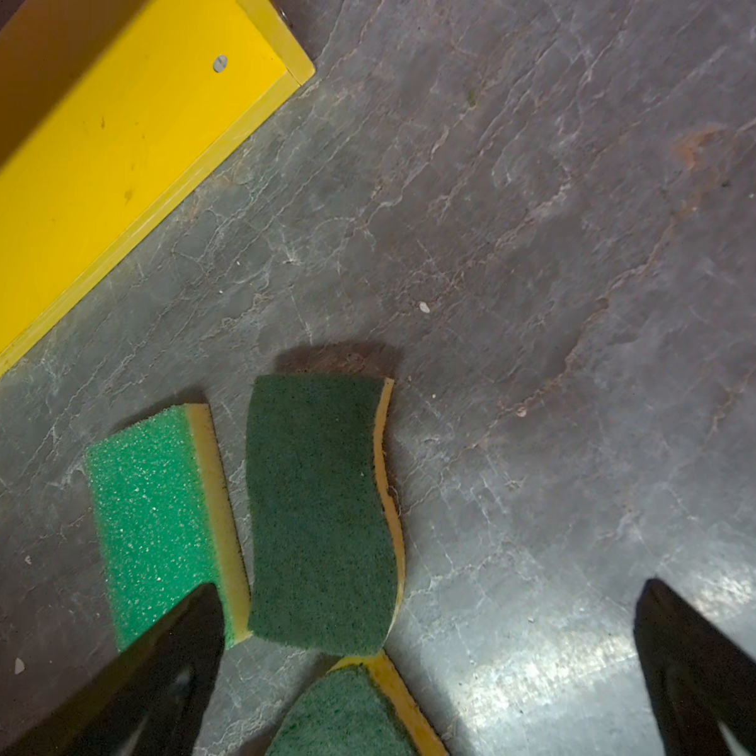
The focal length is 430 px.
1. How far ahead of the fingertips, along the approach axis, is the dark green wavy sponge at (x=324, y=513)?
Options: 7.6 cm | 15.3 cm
7.6 cm
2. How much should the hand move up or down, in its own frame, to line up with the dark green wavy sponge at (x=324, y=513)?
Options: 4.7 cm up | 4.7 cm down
4.7 cm down
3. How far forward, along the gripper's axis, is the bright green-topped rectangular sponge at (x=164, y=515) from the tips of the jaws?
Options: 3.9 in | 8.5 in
3.9 in
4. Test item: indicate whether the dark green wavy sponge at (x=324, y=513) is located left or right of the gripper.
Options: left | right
left
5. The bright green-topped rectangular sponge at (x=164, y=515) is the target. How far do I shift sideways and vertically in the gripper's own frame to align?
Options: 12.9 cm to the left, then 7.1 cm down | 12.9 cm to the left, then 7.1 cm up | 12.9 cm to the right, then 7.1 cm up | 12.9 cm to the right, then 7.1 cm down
12.9 cm to the left, then 7.1 cm down
